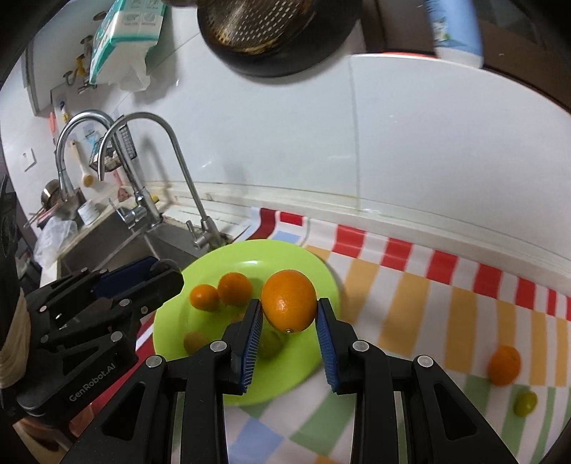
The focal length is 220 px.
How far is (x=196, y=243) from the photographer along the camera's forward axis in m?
0.34

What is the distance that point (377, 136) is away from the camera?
8.45 inches

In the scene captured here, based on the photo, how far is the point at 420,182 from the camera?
0.22 metres

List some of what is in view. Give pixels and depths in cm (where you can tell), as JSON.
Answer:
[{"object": "orange fruit", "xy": [504, 365]}, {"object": "striped cloth", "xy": [428, 307], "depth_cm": 20.5}]

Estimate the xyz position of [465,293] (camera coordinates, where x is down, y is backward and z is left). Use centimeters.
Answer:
(5.9, -20.3, -21.8)

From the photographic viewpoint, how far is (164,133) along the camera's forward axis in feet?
1.34

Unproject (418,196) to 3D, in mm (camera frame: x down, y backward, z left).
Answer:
(-61, -231, -159)

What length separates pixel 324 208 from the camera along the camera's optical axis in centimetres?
30.8

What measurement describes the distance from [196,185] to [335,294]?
0.41 metres

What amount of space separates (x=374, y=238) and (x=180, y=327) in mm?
271

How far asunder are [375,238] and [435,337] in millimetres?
150

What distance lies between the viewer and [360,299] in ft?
0.77

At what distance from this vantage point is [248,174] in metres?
0.36

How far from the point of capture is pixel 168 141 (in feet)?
1.38

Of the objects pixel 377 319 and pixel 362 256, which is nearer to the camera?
pixel 377 319

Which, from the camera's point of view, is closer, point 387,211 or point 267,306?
point 267,306

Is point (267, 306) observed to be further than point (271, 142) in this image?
No

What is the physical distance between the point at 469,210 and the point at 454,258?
0.214 feet
